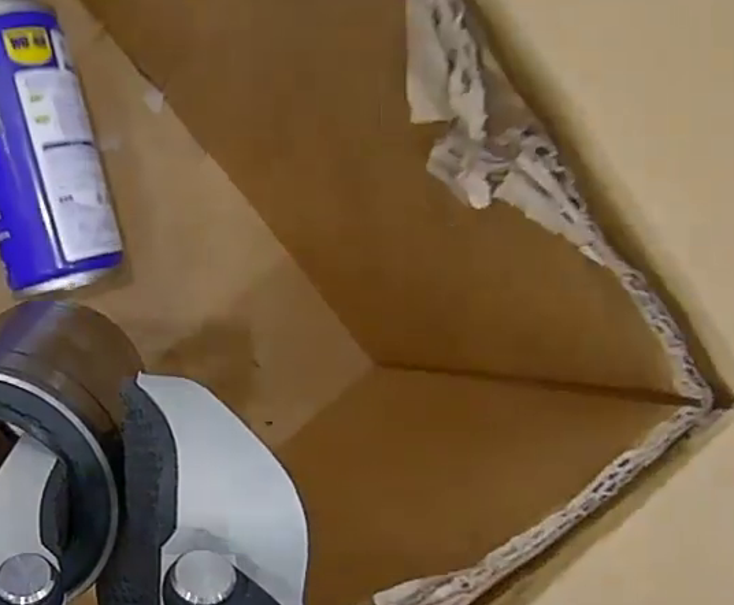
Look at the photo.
Does the camera see the blue spray can at x=32, y=137 from a shorter distance than point x=345, y=277? (yes/no) -> yes
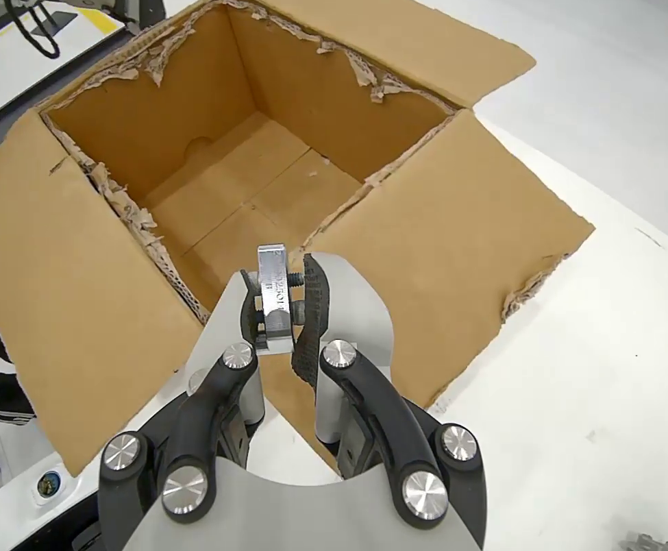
Does the camera see the metal block at x=273, y=299 from a shorter distance than the table at x=651, y=362? (yes/no) -> yes
